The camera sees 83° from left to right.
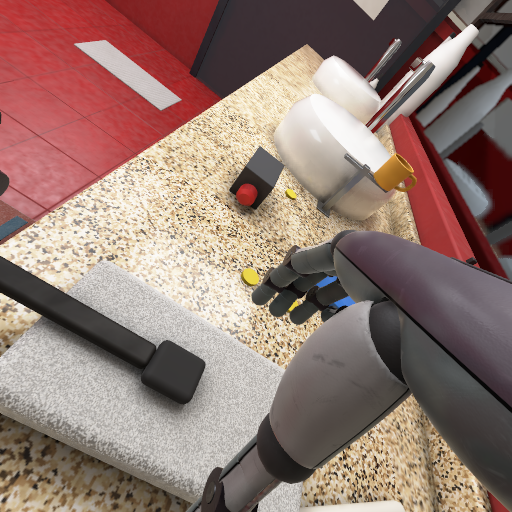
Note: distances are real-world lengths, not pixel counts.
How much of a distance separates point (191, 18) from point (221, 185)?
297.5cm

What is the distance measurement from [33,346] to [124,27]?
3498 mm

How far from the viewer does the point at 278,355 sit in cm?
50.1

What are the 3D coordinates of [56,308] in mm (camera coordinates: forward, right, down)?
(291, -201, 53)

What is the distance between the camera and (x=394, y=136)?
5.819 ft

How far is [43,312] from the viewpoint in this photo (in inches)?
11.32

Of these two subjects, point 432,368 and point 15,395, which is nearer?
point 432,368

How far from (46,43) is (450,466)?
296.5cm

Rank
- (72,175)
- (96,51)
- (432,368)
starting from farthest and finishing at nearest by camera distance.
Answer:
(96,51) → (72,175) → (432,368)

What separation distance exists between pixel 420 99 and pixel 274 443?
7.610ft

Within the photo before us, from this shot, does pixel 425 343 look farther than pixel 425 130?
No

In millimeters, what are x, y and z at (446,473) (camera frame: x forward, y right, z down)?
(518, 341, 389)

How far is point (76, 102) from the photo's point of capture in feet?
6.038

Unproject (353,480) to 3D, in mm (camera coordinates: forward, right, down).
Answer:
(448, 151, 347)

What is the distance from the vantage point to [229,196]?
0.678m

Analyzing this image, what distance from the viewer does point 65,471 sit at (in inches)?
11.14

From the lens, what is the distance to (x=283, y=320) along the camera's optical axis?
55.4 centimetres

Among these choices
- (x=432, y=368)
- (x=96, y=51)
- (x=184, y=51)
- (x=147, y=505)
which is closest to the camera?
(x=432, y=368)

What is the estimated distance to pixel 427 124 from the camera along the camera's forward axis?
186.8 cm

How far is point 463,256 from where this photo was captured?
2.696ft

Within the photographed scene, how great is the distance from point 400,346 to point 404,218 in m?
1.182
